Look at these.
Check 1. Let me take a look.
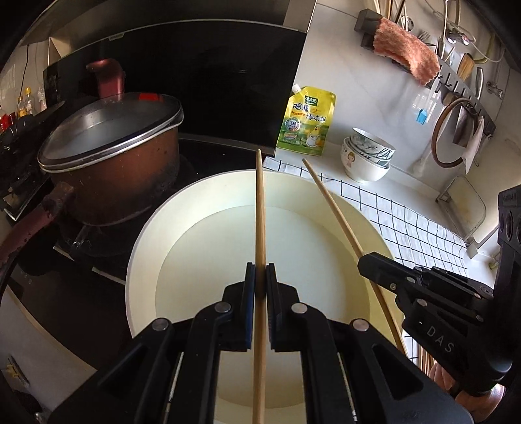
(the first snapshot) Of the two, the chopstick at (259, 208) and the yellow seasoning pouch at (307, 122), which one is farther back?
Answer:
The yellow seasoning pouch sits farther back.
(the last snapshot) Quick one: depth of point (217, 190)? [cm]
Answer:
It's 24.7 centimeters away.
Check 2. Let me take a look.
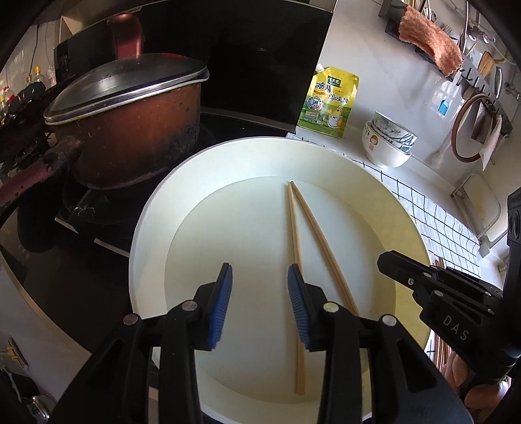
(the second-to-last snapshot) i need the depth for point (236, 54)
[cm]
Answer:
That's 29.3 centimeters.
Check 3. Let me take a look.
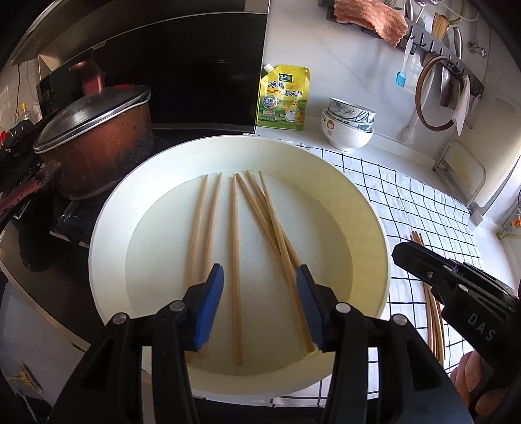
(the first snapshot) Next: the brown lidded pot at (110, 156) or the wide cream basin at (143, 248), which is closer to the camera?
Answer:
The brown lidded pot.
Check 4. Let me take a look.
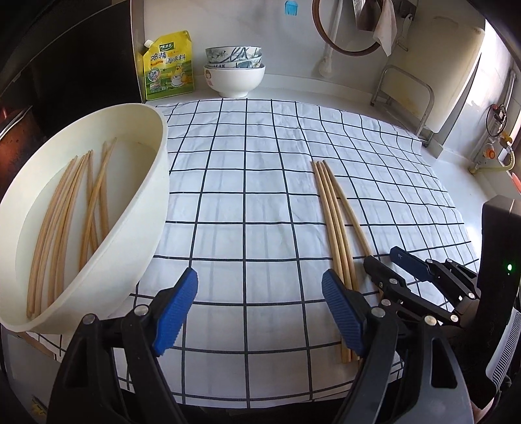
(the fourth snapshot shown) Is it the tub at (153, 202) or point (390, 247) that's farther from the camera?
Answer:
That would be point (390, 247).
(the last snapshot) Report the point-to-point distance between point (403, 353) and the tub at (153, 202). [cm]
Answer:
I get 18.7 centimeters.
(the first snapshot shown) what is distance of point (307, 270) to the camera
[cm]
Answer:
The depth is 23.7 centimeters.
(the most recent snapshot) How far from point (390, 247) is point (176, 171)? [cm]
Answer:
Straight line: 27.1 centimeters.
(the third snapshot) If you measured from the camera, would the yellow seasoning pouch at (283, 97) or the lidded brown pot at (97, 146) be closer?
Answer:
Going with the lidded brown pot.
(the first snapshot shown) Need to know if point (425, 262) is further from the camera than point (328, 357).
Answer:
yes
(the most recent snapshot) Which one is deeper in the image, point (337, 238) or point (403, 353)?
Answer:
Point (337, 238) is deeper.
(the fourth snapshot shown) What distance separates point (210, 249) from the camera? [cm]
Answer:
Around 17.3 centimeters.
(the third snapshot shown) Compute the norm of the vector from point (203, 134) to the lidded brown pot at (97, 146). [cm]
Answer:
Best guess: 29.9 centimeters.
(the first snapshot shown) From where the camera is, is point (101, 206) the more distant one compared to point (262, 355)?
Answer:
yes
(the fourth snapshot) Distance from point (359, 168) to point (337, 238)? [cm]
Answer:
Just about 14.0 centimeters.
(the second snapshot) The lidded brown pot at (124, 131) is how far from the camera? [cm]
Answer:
11.9 centimeters.
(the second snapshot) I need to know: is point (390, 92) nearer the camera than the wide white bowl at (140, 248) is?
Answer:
no
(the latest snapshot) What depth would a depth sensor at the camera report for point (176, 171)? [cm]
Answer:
22.9 centimeters, roughly.
